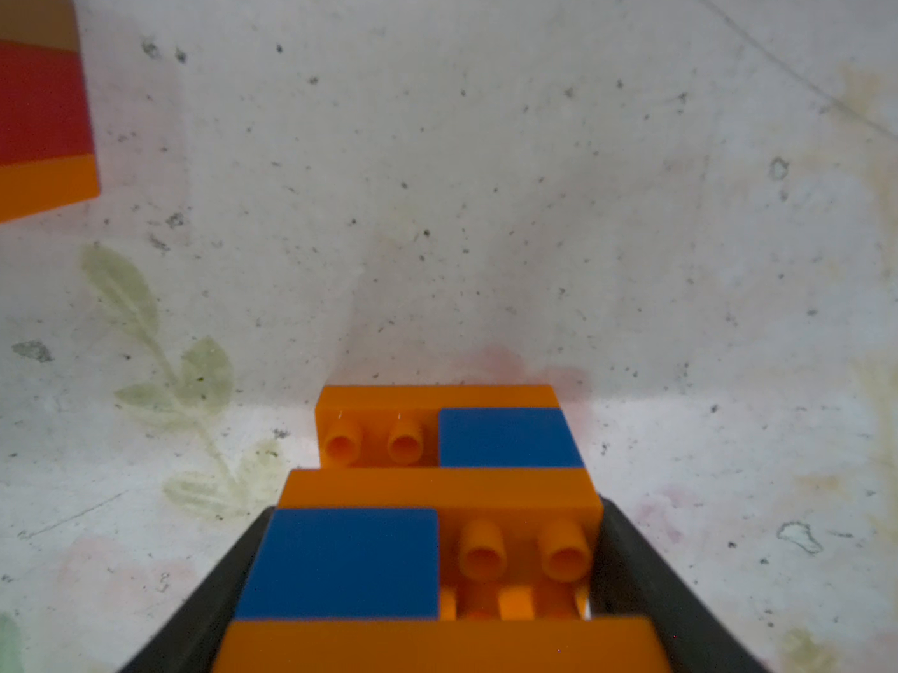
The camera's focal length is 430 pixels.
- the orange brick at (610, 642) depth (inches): 2.4
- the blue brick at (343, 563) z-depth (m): 0.073
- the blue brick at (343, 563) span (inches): 1.2
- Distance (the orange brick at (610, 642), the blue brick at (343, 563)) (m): 0.043
